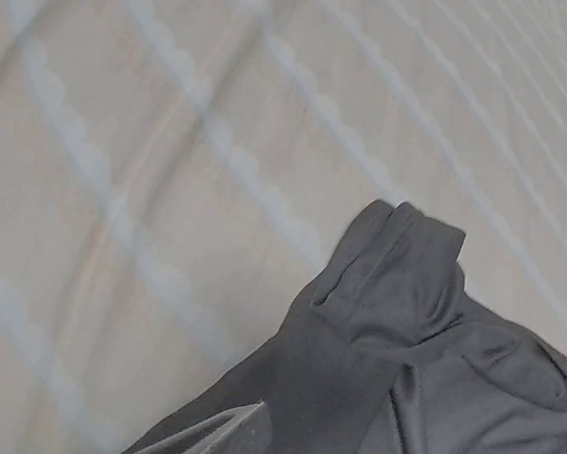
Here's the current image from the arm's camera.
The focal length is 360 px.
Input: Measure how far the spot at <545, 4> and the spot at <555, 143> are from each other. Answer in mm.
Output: Roughly 363 mm in a straight line.
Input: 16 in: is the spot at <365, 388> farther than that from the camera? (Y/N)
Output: N.
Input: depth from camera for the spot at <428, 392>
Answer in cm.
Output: The spot at <428, 392> sits about 21.0 cm away.
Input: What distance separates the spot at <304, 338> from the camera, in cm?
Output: 20.4 cm, roughly.
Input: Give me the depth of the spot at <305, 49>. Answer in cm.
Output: It's 26.7 cm away.
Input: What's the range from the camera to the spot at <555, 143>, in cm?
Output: 35.0 cm, roughly.
